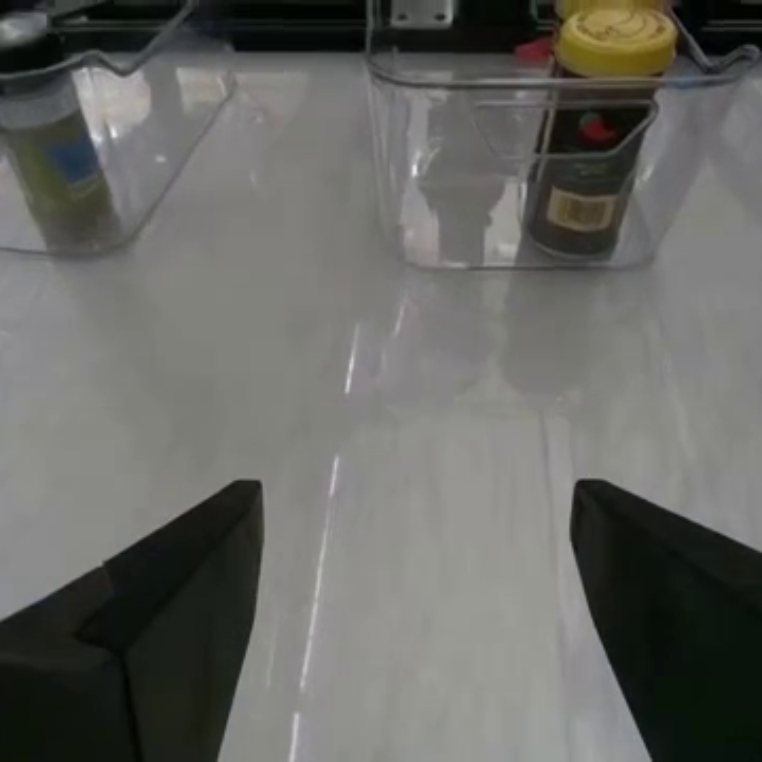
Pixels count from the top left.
jaws-to-lid @ (617,41) translation	10 cm right, 10 cm up and 23 cm forward
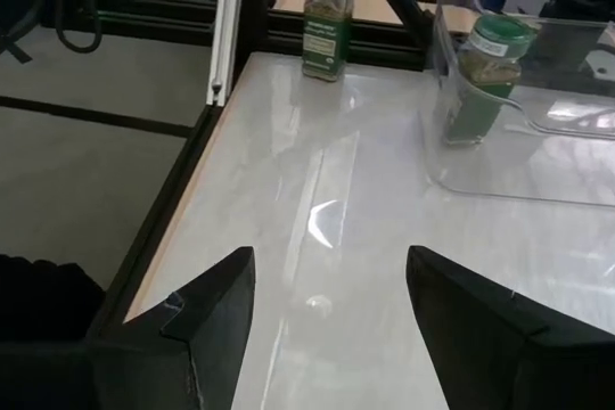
jaws-to-green lid @ (502,35) translation	14 cm right, 8 cm up and 21 cm forward
